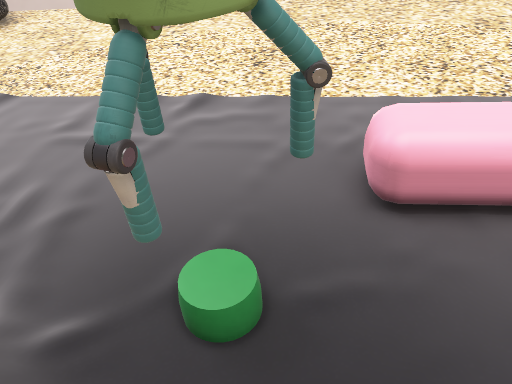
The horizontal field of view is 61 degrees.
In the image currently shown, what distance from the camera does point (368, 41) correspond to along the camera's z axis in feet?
2.464

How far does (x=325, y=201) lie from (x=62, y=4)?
1956 millimetres

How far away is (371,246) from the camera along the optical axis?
14.42 inches

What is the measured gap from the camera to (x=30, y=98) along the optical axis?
652 millimetres

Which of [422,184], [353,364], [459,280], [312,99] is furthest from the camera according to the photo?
[422,184]

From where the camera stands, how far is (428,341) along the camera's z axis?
0.293 m

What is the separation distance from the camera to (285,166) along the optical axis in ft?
1.534

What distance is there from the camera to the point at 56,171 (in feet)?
1.608

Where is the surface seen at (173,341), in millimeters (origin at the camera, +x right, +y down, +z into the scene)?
(-58, 106, 307)

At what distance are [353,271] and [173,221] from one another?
6.75 inches

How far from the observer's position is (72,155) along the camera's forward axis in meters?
0.515

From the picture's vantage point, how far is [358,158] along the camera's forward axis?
47.0cm

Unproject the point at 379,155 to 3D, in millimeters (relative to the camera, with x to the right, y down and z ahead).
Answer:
(105, -31, 370)

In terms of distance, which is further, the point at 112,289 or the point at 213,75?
the point at 213,75

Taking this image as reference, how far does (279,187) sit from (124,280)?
0.174m

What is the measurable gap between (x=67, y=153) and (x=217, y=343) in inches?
13.04

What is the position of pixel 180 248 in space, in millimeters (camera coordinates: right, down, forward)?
(-66, 49, 380)

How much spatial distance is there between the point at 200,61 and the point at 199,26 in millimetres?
194

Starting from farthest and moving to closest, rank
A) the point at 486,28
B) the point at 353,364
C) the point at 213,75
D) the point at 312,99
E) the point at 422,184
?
1. the point at 486,28
2. the point at 213,75
3. the point at 422,184
4. the point at 353,364
5. the point at 312,99

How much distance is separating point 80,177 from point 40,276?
143 mm

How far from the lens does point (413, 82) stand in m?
0.612

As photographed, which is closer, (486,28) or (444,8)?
(486,28)

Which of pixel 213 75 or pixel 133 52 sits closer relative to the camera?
pixel 133 52
